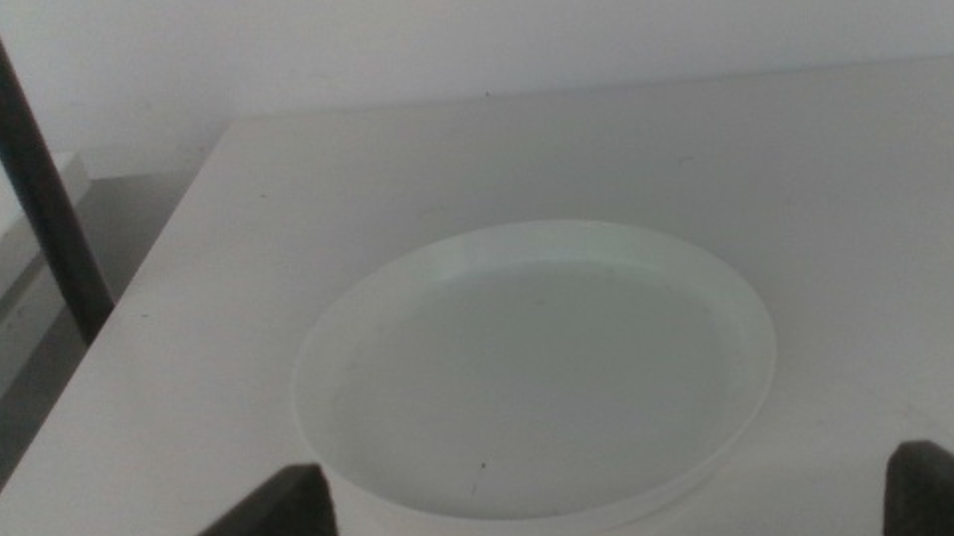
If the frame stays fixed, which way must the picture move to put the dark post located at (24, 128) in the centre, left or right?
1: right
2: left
1: right
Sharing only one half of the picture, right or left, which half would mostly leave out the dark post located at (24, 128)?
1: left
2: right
2: right
